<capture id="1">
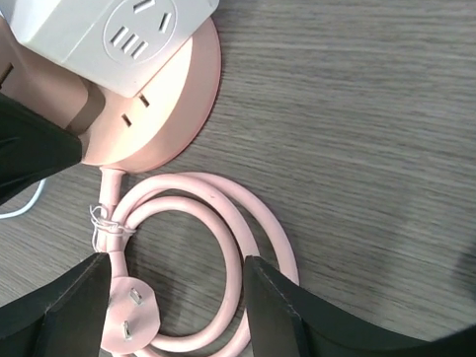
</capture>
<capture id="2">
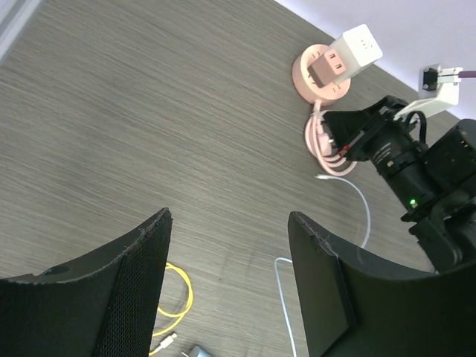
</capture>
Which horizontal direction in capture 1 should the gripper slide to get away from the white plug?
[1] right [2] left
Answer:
1
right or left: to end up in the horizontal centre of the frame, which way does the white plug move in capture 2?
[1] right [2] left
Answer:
2
